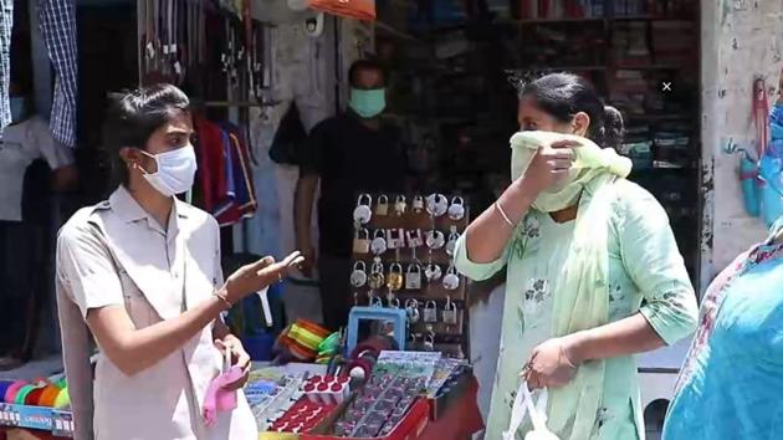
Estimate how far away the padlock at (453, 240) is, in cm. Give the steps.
Endpoints: (456, 226), (448, 254)
Actual span ~ 12.5 cm
Span in pixels = sqrt((456 - 448)**2 + (254 - 226)**2) = 29 px
Focal length ~ 970 px
Depth = focal length * actual span / span in pixels = 970 * 12.5 / 29 = 418.1 cm
